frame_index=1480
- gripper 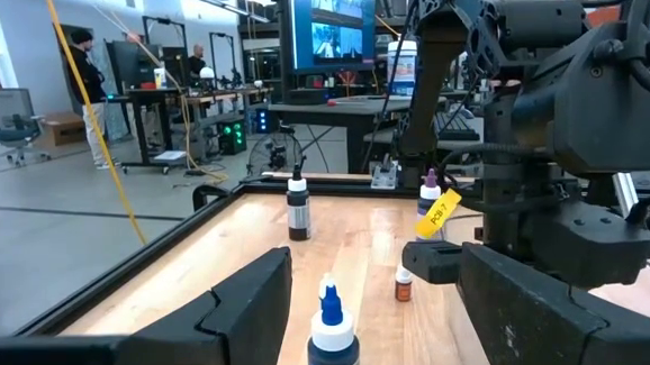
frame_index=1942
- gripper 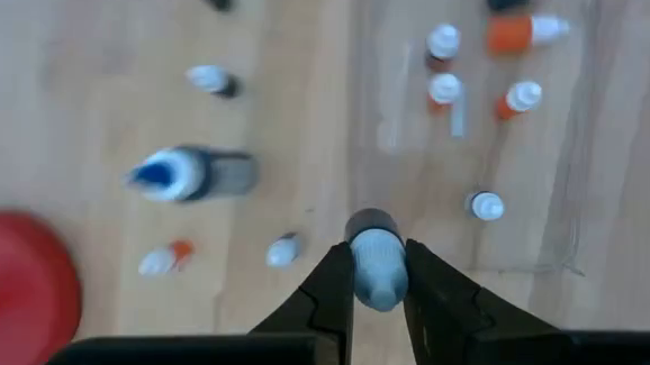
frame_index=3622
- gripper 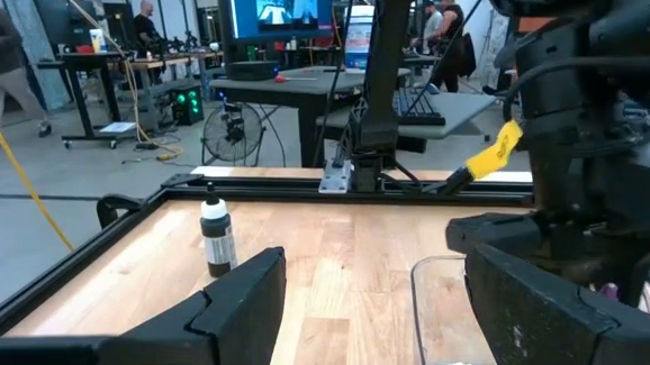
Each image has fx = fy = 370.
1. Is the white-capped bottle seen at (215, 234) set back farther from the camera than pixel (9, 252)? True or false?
False.
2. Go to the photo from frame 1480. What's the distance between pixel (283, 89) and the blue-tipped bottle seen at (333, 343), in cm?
About 111.7 centimetres.
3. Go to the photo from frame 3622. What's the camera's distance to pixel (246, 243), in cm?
About 52.6 centimetres.
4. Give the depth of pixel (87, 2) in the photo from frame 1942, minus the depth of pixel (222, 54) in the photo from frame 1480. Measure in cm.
-480.1 centimetres.
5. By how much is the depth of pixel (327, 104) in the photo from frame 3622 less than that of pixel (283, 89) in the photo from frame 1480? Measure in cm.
36.3 centimetres.
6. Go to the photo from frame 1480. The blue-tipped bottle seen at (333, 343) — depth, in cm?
About 22.5 centimetres.
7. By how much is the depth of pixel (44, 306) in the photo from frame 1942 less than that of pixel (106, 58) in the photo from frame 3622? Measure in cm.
343.5 centimetres.
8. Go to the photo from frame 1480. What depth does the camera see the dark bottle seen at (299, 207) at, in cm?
About 54.6 centimetres.
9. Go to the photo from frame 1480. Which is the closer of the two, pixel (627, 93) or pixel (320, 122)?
Pixel (627, 93).
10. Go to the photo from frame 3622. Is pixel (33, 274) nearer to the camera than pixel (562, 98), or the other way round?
Pixel (562, 98).
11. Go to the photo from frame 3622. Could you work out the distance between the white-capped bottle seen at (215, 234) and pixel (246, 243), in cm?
About 10.4 centimetres.
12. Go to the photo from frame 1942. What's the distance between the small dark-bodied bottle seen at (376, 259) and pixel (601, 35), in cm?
About 25.2 centimetres.
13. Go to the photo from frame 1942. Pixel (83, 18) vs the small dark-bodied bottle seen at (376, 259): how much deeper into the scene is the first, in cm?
About 20.7 centimetres.
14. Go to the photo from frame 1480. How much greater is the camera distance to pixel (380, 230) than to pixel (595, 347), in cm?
About 53.7 centimetres.
